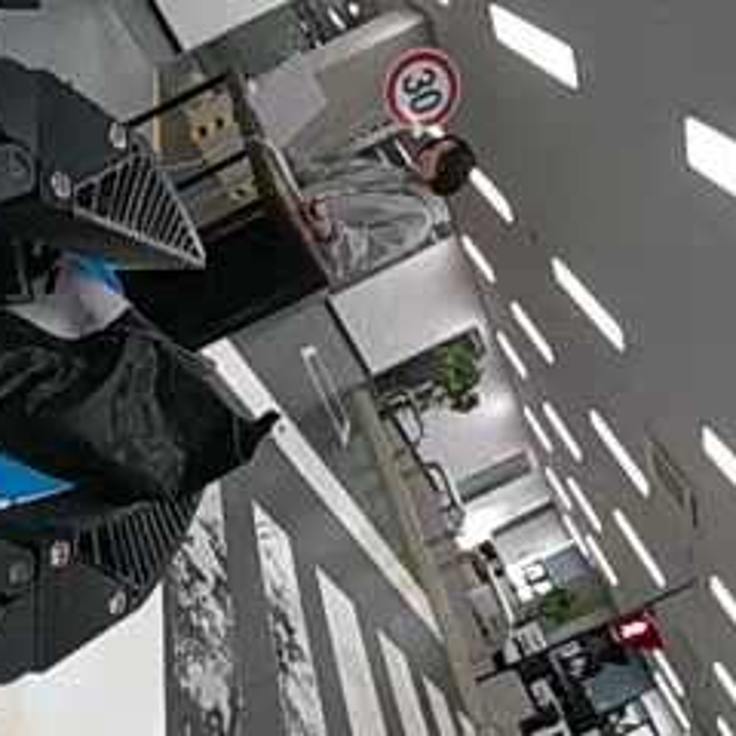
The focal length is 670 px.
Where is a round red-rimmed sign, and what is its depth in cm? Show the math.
Pixel: (421, 90)
Endpoints: (384, 92), (458, 92)
Size in pixels = 458 - 384 = 74 px
Real size ~ 48.7 cm
Depth = focal length * real size / size in pixels = 670 * 48.7 / 74 = 440.9 cm
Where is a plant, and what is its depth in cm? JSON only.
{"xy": [458, 375], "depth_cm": 911.2}
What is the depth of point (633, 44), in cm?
344.3
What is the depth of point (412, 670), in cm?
492.3
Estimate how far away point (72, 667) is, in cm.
49.8
